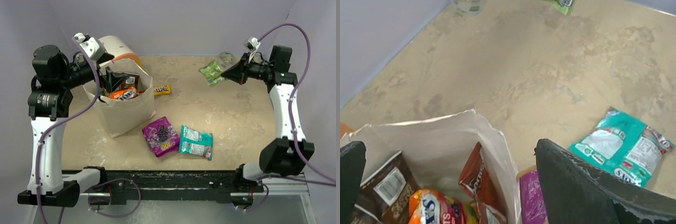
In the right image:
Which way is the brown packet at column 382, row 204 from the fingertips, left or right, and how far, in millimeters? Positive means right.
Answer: -102
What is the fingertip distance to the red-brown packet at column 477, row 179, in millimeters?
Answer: 251
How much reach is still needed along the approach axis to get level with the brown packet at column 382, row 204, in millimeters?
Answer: 78
